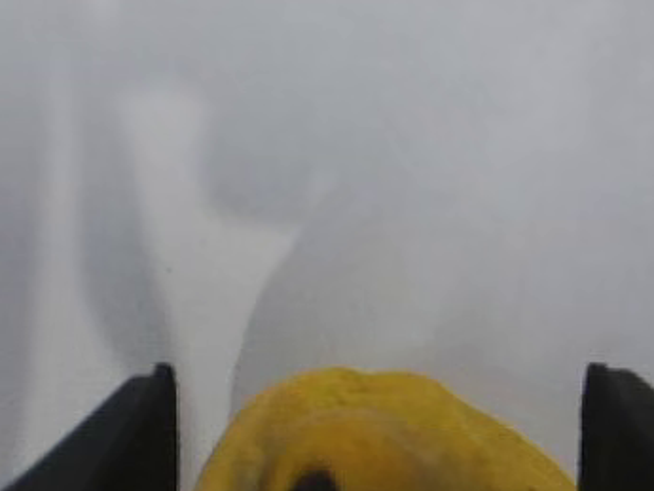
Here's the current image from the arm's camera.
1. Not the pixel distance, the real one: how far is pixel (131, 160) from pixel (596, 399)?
0.135 m
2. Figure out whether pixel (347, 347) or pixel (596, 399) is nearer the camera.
Pixel (596, 399)
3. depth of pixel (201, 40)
0.216 m
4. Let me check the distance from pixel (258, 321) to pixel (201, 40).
0.067 m
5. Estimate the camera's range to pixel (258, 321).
0.203 m
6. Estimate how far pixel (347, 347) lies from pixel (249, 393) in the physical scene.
0.023 m
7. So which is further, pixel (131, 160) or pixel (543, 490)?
Pixel (131, 160)
